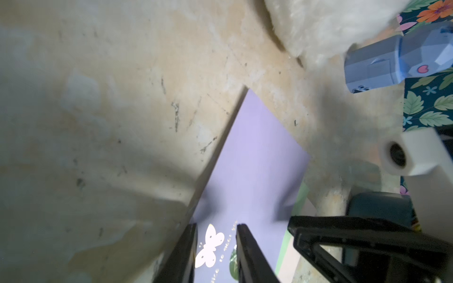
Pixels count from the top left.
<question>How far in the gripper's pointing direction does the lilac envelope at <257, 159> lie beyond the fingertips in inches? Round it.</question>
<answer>2 in.</answer>
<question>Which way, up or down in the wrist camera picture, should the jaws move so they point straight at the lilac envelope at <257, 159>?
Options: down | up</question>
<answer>up</answer>
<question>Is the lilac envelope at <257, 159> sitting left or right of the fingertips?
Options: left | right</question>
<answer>right</answer>
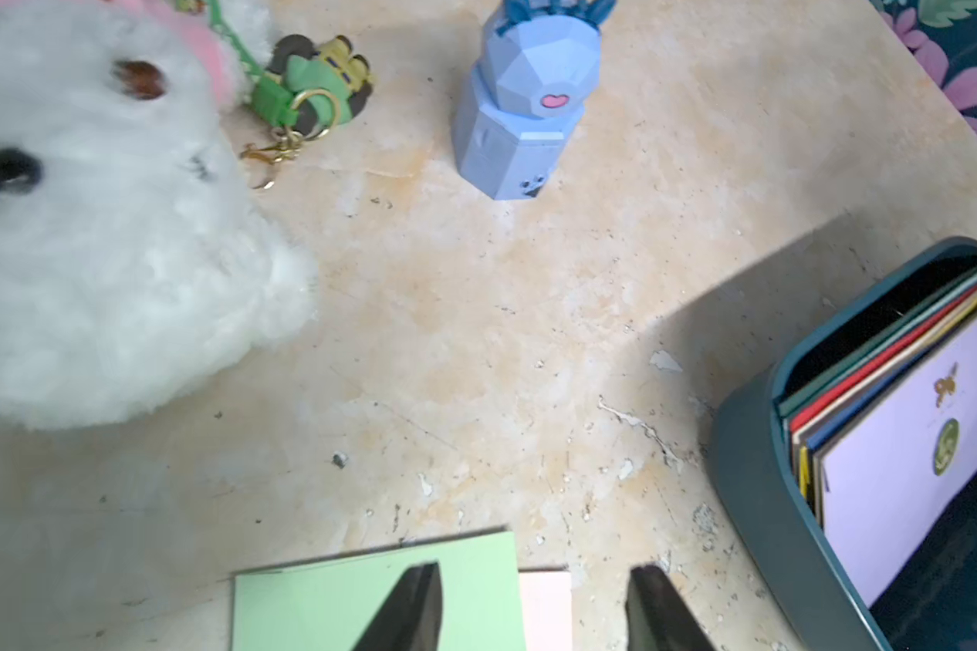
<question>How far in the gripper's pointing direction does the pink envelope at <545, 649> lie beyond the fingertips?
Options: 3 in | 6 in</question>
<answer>3 in</answer>
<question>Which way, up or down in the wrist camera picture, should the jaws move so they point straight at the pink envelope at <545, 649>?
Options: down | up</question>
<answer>down</answer>
